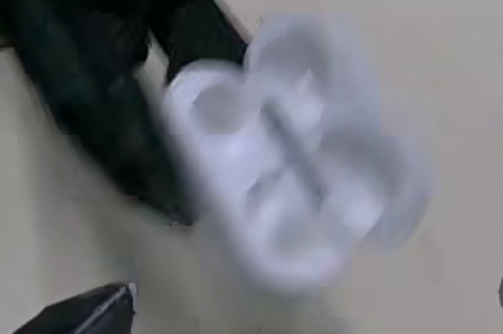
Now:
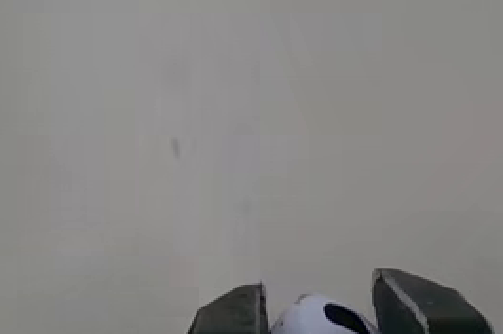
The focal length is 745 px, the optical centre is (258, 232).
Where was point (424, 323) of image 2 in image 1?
on the gripper
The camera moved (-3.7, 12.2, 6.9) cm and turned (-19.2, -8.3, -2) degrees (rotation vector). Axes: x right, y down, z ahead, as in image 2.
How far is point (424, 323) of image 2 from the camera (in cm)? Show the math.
Match in image 1: it moves with the camera, so can't triangulate
Depth ≈ 7.9 cm
